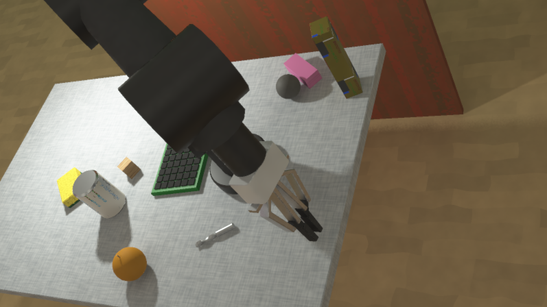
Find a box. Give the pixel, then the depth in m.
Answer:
[335, 57], 1.200 m

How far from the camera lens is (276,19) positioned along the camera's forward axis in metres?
1.807

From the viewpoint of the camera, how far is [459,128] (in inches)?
76.17

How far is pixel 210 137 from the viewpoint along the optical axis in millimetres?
723

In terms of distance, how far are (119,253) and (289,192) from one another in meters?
0.553

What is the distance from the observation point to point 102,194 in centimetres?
136.3

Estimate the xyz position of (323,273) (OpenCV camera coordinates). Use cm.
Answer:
(9.1, 21.8, 107.9)

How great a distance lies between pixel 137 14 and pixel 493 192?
4.311 feet

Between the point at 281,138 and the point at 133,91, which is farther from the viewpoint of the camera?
the point at 281,138

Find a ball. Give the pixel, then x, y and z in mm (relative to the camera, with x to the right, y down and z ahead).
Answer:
(287, 86), at (32, -149, 1331)

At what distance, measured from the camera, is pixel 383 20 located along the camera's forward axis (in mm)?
1693

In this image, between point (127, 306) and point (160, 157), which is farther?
point (160, 157)

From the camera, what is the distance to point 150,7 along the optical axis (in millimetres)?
1917

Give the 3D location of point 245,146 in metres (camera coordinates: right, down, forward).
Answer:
(-0.036, -0.008, 0.761)

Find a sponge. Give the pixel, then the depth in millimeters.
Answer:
(67, 186), 1515 millimeters

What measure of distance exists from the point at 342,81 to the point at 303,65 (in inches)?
5.97

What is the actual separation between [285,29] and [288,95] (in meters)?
0.554

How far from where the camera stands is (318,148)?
125.3 cm

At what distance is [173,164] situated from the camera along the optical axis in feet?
4.609
